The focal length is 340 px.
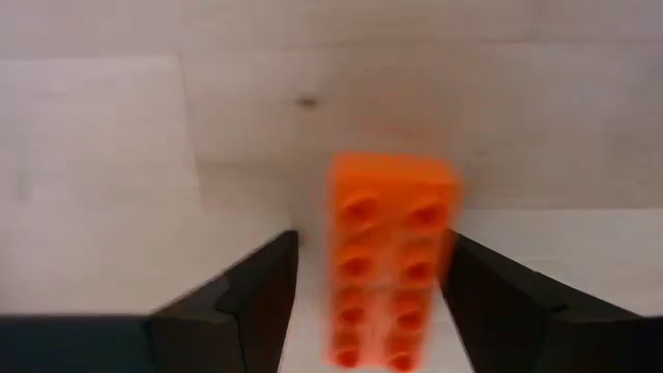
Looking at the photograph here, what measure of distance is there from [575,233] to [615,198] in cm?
1.5

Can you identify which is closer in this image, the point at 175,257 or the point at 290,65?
the point at 290,65

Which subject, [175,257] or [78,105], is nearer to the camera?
[78,105]

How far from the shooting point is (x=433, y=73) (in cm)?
8.7

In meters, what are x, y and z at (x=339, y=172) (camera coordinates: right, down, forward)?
(0.001, -0.004, 0.083)

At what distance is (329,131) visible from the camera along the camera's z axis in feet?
0.311

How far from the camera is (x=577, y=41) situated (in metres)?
0.082

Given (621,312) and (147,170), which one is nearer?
(621,312)

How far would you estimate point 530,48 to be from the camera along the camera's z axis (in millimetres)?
83

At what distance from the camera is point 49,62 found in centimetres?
9.1

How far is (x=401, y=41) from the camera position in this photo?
84mm

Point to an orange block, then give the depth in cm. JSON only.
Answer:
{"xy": [391, 260], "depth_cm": 8.6}

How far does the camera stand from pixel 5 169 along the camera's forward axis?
0.105 m

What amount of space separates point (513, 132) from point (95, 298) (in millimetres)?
155

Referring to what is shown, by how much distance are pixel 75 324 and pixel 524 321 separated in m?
0.069

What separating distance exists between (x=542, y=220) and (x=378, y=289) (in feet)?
0.185

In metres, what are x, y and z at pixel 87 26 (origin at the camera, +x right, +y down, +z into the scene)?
(-0.064, -0.043, 0.087)

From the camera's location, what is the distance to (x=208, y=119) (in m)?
0.095
